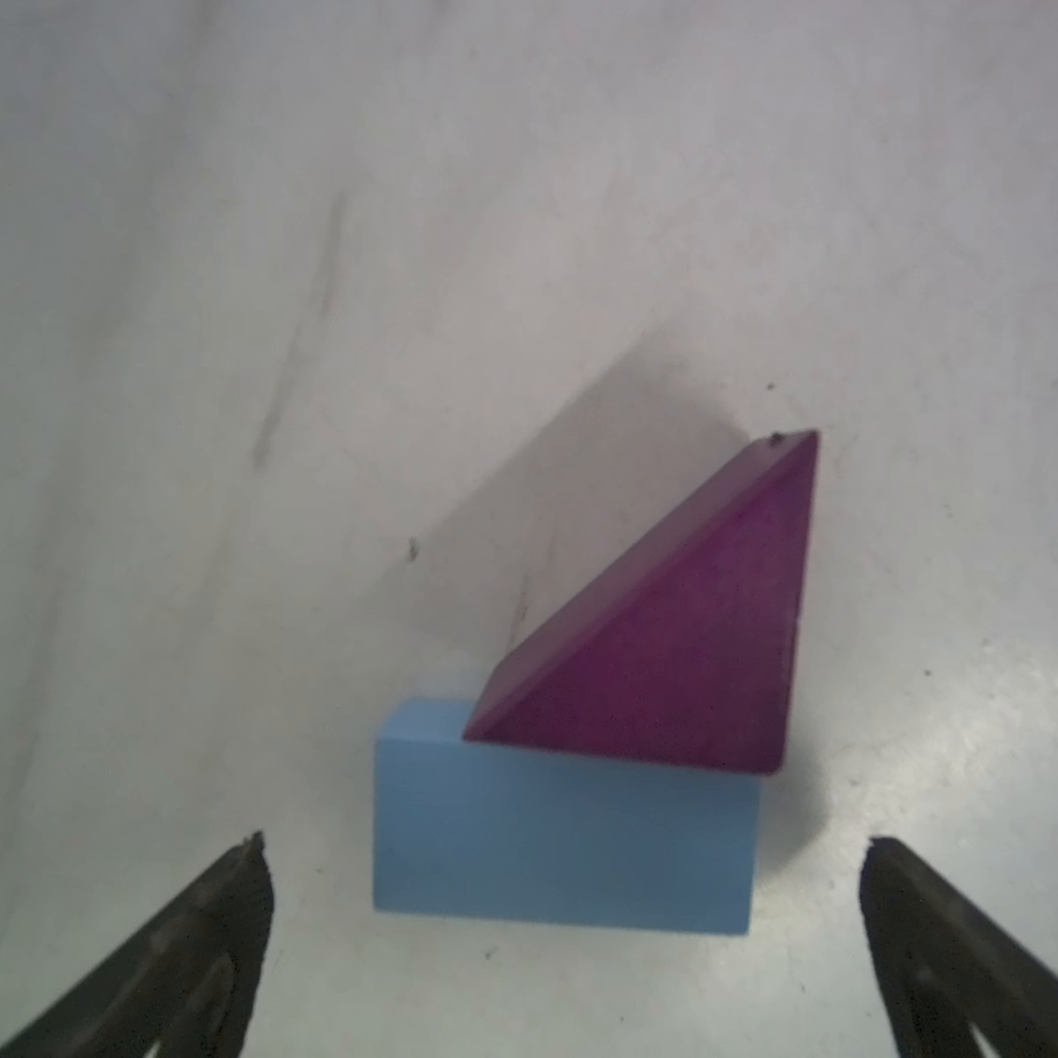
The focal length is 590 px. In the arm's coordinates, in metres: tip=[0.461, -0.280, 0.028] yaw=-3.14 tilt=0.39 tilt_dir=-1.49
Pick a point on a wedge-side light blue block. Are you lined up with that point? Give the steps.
Wedge-side light blue block: at (500, 860)
Where the gripper would land: (540, 863)
Gap right in the image ≈ -0.005 m
Gap up in the image ≈ 0.004 m
Image right, in the arm's axes = (cos(yaw), sin(yaw)) = (cos(-3.14), sin(-3.14)) = (-1.000, -0.002)
Image up, in the arm's axes = (-sin(yaw), cos(yaw)) = (0.002, -1.000)
Move = gap right × image right + gap up × image up = -0.005 × (-1.000, -0.002) + 0.004 × (0.002, -1.000) = (0.005, -0.004) m
Target = tip + move = (0.461, -0.280) + (0.005, -0.004) = (0.466, -0.284) m
Distance to move = √(0.005² + (-0.004)²) = 0.006 m
Lined up (within 0.02 m)? 0.006 < 0.02, so yes
